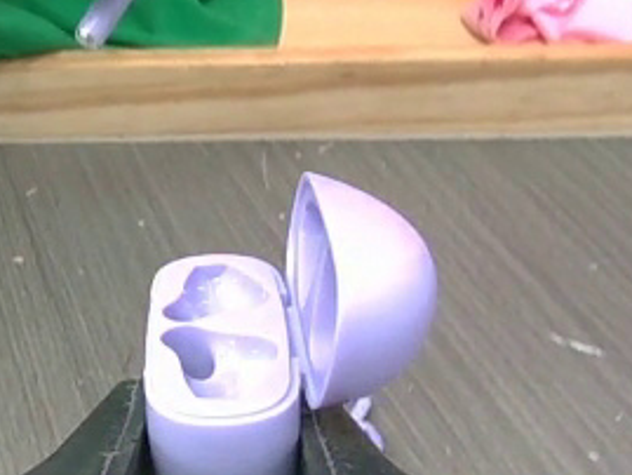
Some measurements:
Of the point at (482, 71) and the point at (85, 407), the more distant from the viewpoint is the point at (482, 71).
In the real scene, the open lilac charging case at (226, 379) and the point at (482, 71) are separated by 16 inches, point to point.
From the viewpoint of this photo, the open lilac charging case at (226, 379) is 5 inches away.
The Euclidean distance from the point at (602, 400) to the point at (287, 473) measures 12 inches.
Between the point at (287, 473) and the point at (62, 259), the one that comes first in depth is the point at (287, 473).
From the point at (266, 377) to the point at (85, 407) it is 11 inches.
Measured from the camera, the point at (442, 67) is 20 inches away.
